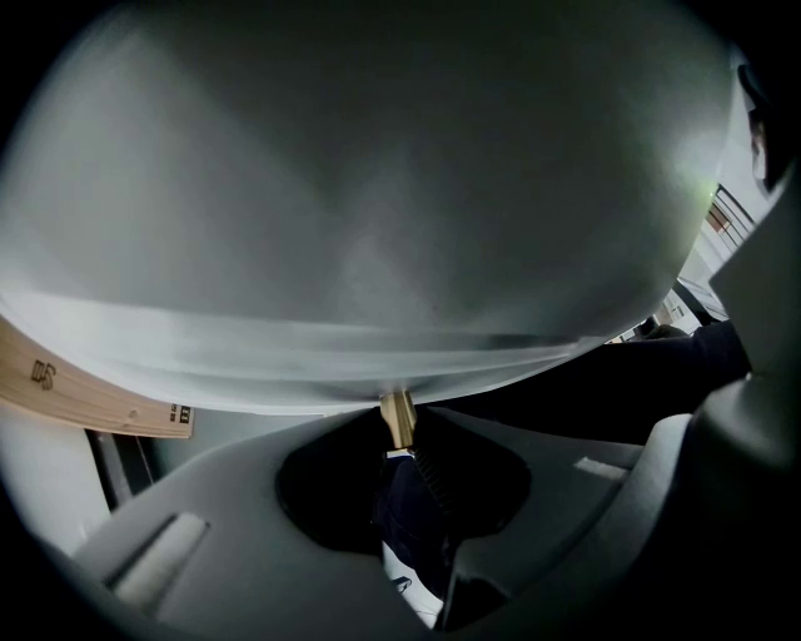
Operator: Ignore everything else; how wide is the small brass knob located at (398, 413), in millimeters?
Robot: 16 millimeters
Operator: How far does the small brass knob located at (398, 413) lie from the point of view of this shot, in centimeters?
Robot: 9.4 centimeters
